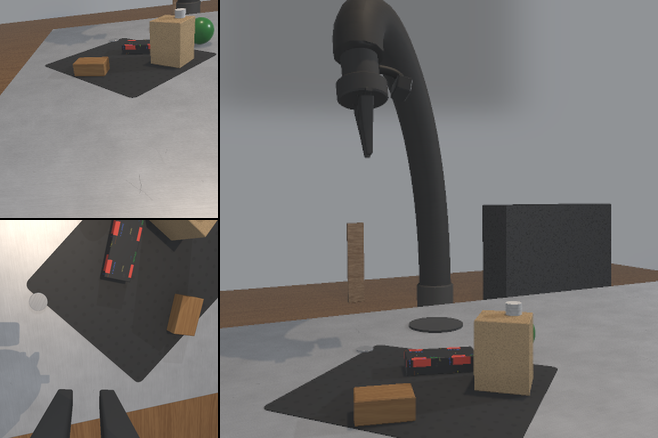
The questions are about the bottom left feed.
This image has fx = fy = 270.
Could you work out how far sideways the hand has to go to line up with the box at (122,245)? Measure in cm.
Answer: right 4.8 cm
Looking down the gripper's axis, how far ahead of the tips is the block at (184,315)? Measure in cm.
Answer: approximately 30.9 cm
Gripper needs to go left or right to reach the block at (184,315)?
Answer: right
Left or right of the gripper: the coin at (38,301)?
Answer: left
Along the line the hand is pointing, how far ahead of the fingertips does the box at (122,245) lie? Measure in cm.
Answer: approximately 29.1 cm
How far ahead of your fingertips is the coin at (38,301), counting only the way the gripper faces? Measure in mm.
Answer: approximately 281 mm
